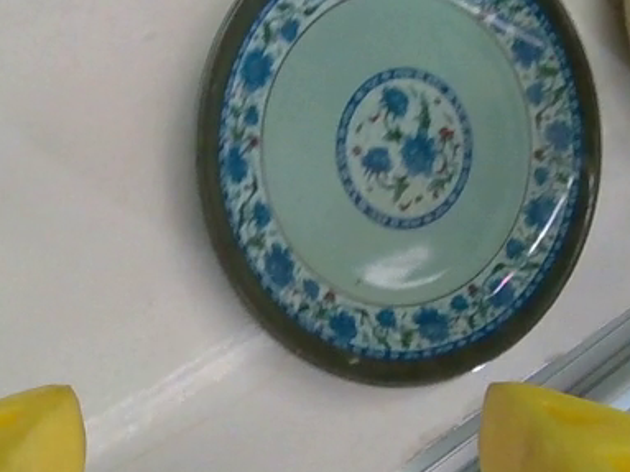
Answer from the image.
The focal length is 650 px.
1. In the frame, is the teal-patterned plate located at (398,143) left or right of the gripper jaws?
Right
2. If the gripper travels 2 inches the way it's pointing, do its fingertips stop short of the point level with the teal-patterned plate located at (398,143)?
Yes
